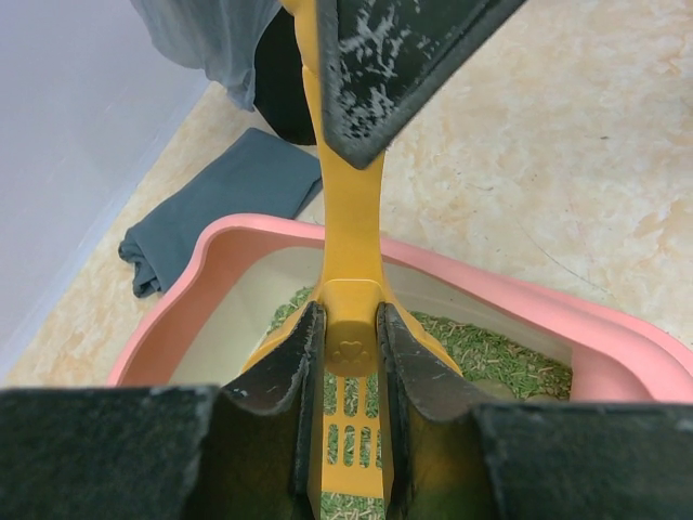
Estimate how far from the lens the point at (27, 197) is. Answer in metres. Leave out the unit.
0.55

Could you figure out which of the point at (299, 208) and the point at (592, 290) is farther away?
point at (299, 208)

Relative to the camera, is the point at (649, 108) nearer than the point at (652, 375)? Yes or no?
No

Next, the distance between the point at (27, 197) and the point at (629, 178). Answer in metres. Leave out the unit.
0.70

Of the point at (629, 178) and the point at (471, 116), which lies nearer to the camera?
point at (629, 178)

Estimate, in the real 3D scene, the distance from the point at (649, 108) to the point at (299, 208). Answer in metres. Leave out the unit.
0.37

